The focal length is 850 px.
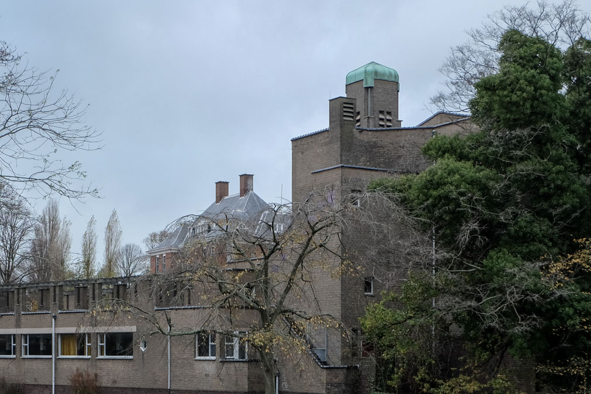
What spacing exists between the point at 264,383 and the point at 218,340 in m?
4.64

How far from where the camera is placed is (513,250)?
3218 centimetres

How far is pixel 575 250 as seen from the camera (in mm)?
33692

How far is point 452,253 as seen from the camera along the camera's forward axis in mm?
32330

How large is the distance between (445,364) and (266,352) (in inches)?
522

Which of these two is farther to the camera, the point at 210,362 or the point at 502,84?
the point at 210,362

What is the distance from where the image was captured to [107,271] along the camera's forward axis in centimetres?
6819

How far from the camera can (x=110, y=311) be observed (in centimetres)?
2884

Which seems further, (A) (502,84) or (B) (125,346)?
(B) (125,346)

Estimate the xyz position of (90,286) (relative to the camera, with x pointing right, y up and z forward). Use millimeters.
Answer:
(-11482, -5004, 47136)

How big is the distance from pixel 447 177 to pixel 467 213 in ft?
5.05

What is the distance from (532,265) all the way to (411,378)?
441 inches

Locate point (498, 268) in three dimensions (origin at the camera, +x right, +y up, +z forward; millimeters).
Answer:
(7227, -2583, 31037)

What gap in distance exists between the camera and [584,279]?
107 ft

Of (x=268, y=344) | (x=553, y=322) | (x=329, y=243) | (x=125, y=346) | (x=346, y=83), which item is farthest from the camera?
(x=346, y=83)

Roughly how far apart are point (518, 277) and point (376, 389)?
1182cm

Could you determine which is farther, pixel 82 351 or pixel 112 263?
pixel 112 263

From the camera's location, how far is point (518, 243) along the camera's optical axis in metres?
32.5

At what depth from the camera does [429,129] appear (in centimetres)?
4501

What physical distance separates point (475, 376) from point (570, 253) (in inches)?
263

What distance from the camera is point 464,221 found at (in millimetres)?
32270

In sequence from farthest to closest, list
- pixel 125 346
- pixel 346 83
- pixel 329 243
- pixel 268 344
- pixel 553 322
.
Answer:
pixel 346 83 > pixel 125 346 > pixel 329 243 > pixel 553 322 > pixel 268 344

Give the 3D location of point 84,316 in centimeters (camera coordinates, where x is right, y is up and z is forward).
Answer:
(-1165, -659, 4639)
